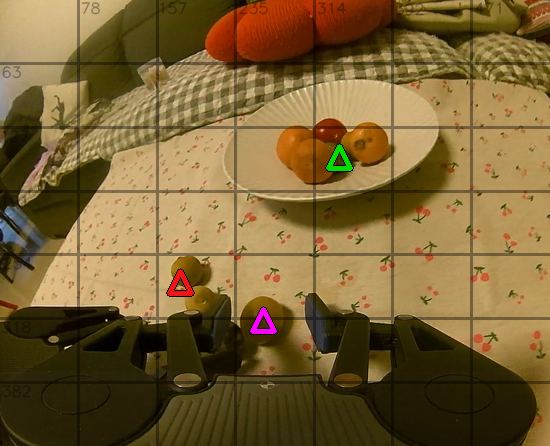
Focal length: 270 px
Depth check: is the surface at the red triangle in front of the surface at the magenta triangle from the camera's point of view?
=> no
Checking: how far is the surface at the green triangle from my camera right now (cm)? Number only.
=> 23.2
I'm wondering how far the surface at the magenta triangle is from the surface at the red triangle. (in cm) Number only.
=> 8.9
